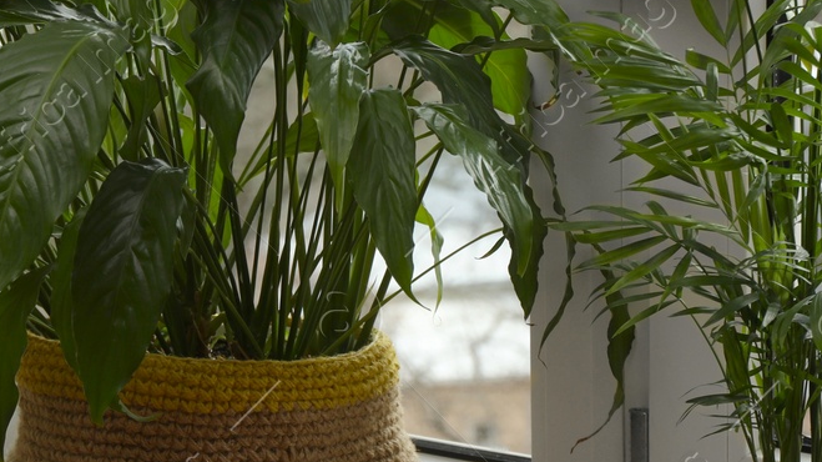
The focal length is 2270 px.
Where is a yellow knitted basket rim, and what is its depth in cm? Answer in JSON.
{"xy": [227, 381], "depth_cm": 140.1}
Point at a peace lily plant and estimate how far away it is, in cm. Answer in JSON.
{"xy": [30, 1], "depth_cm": 128.9}
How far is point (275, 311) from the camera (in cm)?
144.7
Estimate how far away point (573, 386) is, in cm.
153.2
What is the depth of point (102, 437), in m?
1.43
